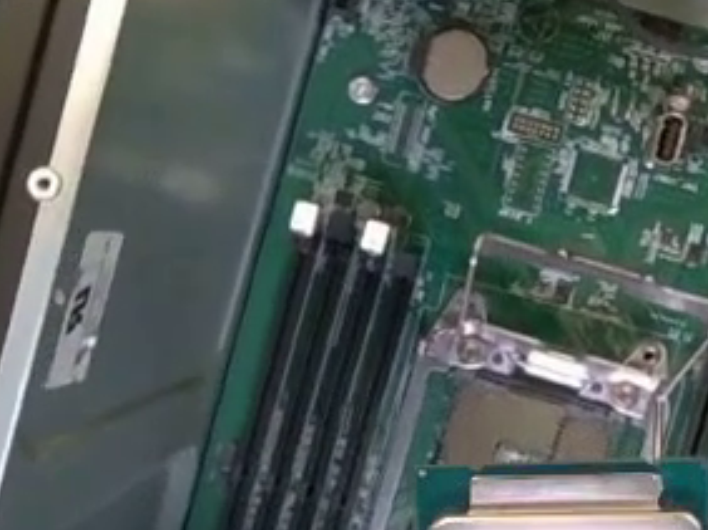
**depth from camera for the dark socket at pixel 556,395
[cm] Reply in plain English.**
In this image, the depth of the dark socket at pixel 556,395 is roughly 28 centimetres.

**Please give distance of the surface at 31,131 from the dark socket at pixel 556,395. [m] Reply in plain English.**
The distance of the surface at 31,131 from the dark socket at pixel 556,395 is about 0.18 metres.

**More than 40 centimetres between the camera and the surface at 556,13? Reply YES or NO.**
NO.

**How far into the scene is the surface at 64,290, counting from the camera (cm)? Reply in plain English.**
Looking through the camera, the surface at 64,290 is about 18 centimetres away.

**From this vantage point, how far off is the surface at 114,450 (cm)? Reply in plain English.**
The surface at 114,450 is at a depth of 23 centimetres.

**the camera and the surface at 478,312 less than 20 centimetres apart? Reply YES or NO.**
NO.

